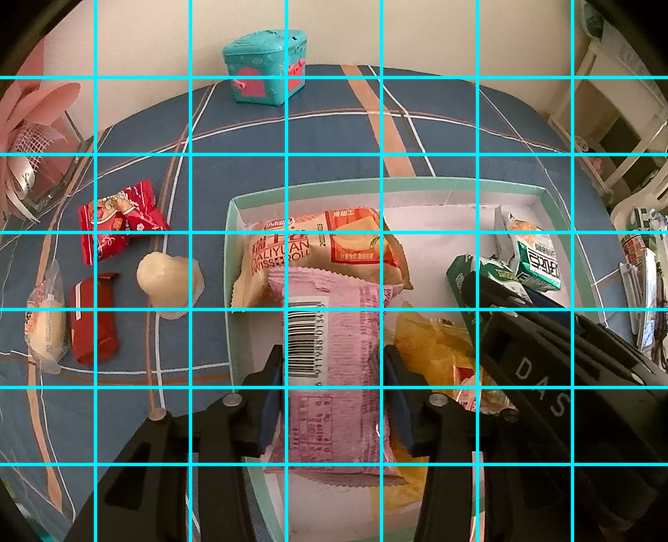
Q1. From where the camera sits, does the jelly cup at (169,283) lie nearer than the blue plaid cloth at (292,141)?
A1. yep

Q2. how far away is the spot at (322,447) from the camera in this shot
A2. 8.6 centimetres

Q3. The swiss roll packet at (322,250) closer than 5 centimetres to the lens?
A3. nope

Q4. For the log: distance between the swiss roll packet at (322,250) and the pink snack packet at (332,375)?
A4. 6.3 centimetres

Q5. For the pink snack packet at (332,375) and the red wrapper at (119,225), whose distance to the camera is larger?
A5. the red wrapper

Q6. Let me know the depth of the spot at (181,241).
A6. 17.2 centimetres

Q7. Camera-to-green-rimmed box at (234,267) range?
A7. 14.1 centimetres

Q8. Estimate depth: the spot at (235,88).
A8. 21.7 centimetres

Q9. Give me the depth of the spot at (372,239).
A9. 13.1 centimetres

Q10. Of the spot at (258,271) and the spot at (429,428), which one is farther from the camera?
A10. the spot at (258,271)

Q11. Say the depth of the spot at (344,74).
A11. 26.7 centimetres

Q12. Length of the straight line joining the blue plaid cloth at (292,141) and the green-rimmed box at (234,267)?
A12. 13.9 centimetres

